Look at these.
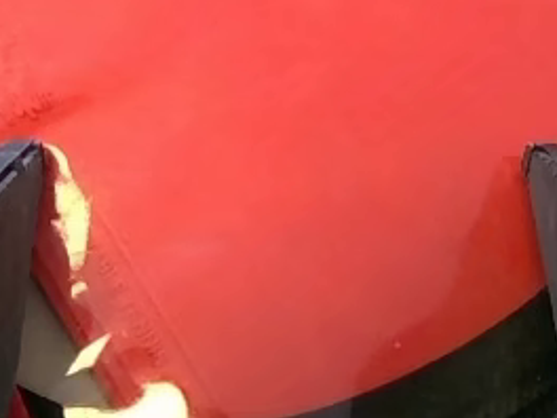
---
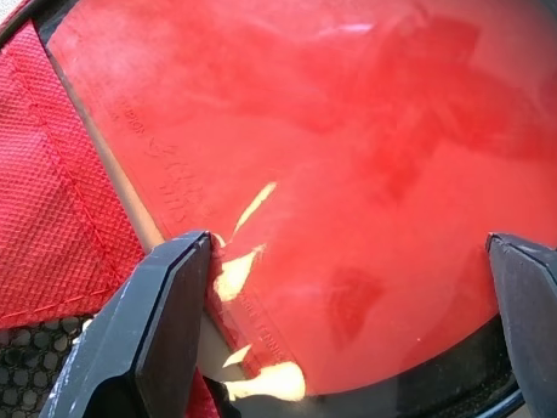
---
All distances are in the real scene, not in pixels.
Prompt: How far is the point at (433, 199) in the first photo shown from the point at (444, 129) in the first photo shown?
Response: roughly 1.1 centimeters

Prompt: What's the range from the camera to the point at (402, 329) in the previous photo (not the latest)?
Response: It's 12.4 centimeters away.

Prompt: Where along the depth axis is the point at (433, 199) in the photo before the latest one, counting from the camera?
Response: Looks like 12.9 centimeters.

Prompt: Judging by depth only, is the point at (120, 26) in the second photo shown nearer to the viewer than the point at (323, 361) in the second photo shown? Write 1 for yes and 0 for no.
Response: 0

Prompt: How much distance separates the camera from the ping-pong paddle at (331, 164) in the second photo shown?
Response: Its depth is about 13.4 centimeters.

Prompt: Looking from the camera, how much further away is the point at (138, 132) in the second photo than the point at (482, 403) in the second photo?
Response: 2.9 centimeters, approximately.

